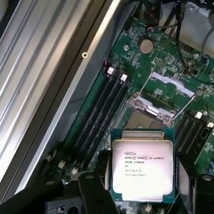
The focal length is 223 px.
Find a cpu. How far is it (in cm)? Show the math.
Position in the image: (142, 169)
Edges: (142, 129), (142, 201)
Size in the image = 201 − 129 = 72 px
Real size ≈ 4.7 cm
Depth = focal length × real size ÷ size in the image = 223 × 4.7 ÷ 72 = 14.6 cm
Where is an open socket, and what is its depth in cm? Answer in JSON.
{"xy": [141, 121], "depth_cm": 31.6}
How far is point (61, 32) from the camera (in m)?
0.344
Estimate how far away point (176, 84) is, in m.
0.268
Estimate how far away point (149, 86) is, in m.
0.319
